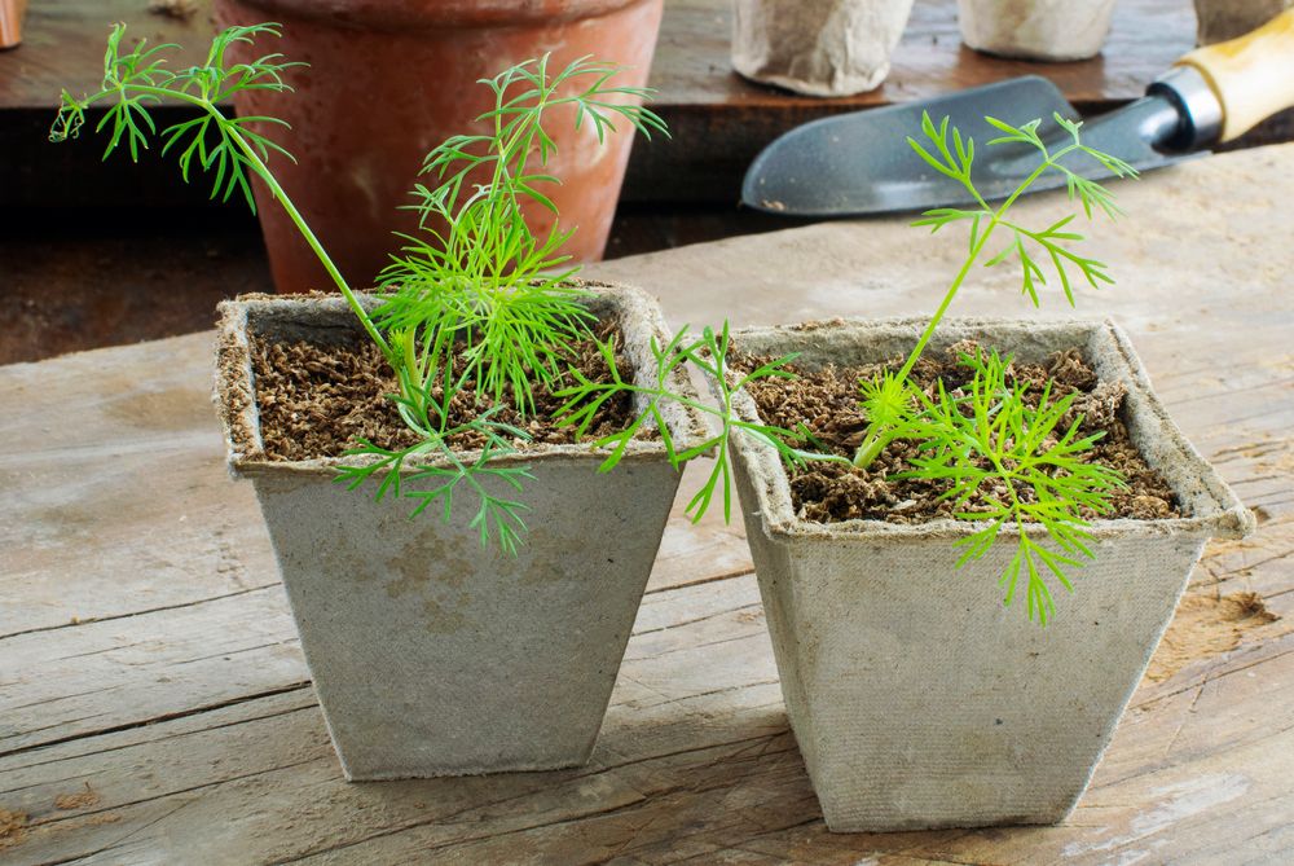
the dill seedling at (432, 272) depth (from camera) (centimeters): 35.4
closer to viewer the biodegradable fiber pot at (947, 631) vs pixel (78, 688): biodegradable fiber pot at (947, 631)
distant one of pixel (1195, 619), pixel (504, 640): pixel (1195, 619)
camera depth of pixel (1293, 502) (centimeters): 46.0
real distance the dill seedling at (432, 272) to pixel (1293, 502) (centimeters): 21.0
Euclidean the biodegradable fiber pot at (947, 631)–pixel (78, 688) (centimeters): 16.6
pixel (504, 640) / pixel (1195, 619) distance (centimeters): 14.9
